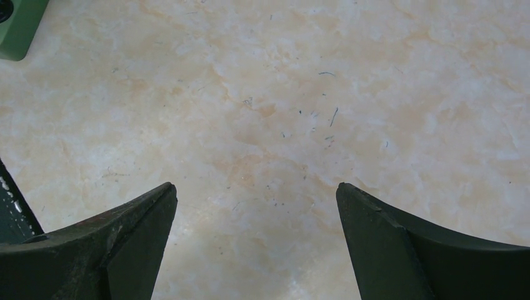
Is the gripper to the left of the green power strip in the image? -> No.
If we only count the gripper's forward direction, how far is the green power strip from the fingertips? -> About 23.4 centimetres.
